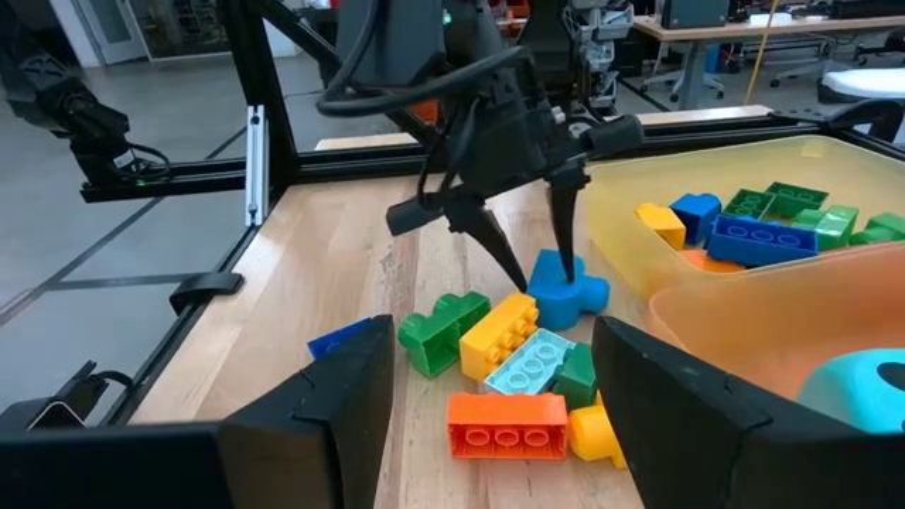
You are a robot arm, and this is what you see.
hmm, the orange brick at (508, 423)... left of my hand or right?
Right
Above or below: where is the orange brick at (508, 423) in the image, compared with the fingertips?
Below
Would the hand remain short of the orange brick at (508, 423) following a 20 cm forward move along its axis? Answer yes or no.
No
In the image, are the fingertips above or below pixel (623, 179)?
Below
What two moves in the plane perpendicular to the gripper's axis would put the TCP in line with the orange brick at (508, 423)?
1.7 cm right and 10.9 cm down
